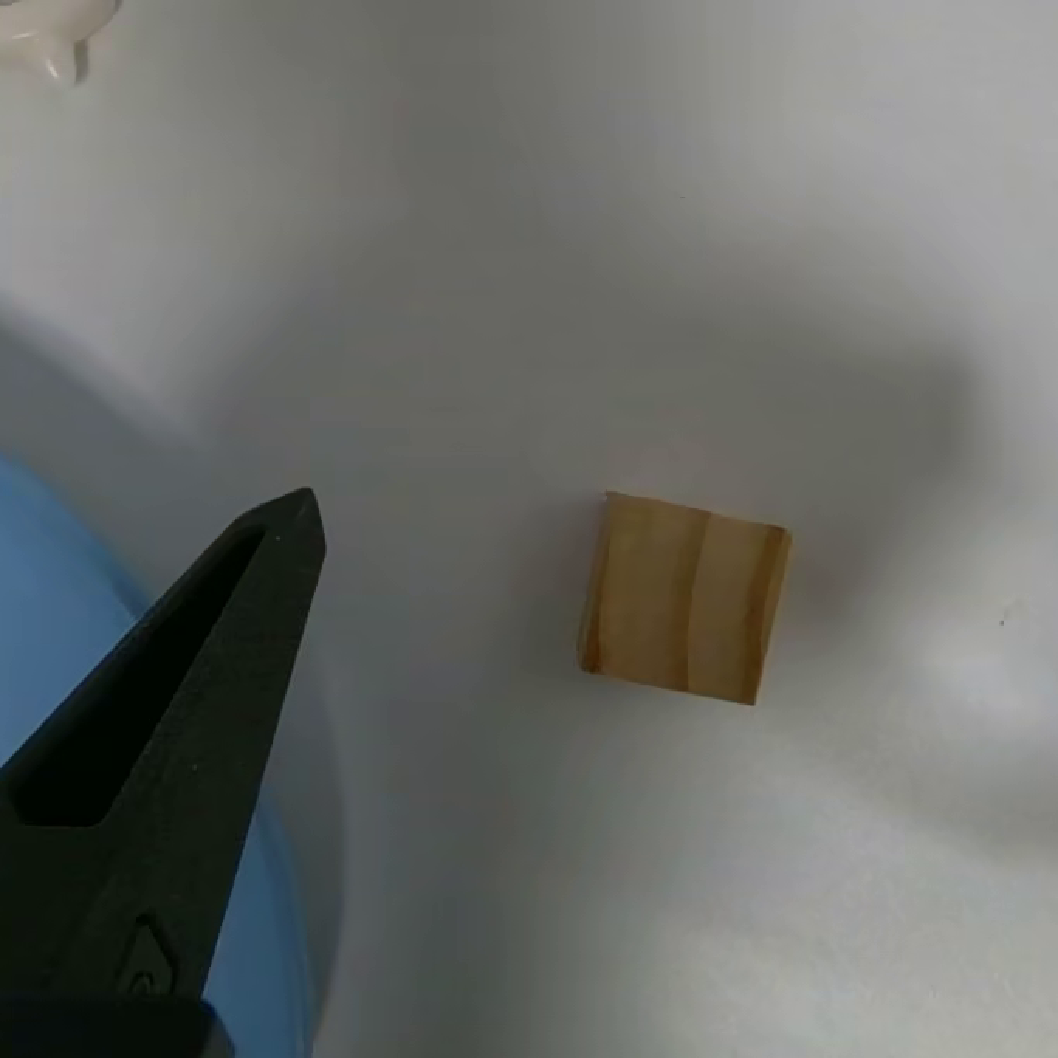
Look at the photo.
### Is the small tan wooden cube at 687,563's width under 2.2 in? True or false?
true

